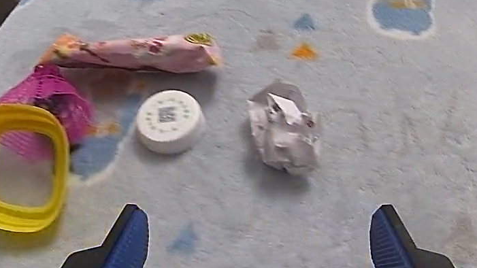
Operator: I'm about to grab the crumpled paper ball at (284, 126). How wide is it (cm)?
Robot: approx. 3.7 centimetres
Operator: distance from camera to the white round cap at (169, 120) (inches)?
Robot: approx. 9.4 inches
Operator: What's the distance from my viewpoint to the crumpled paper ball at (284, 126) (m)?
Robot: approx. 0.216 metres
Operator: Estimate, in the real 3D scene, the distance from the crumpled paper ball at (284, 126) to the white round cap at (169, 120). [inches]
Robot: approx. 2.7 inches
